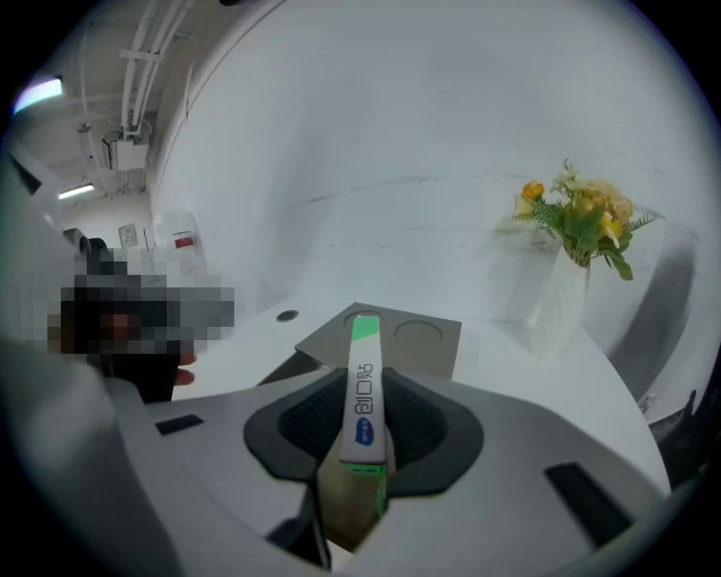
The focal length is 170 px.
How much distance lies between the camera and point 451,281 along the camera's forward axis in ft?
1.122

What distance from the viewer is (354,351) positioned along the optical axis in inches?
4.48

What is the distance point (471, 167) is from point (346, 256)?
0.334 m

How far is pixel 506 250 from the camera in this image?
0.272 meters

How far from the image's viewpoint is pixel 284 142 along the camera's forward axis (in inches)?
14.57

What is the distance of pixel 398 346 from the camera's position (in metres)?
0.239

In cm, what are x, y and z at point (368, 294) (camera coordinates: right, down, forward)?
(1.4, 1.7, 44.0)

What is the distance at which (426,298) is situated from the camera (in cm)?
37.9

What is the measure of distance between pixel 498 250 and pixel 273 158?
0.632m

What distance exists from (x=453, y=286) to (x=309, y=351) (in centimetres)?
30.9

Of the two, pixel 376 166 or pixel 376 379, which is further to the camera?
pixel 376 166

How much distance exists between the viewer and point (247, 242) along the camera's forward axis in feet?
1.932

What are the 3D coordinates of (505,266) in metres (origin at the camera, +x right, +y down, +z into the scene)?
(0.282, -0.044, 0.283)

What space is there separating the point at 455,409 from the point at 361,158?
42.6 cm

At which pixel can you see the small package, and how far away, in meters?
(364, 388), 0.097 meters

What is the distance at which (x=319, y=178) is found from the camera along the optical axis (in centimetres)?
37.4

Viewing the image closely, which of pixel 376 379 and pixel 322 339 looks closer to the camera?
pixel 376 379

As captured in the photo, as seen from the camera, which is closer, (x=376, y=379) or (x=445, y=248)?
(x=376, y=379)
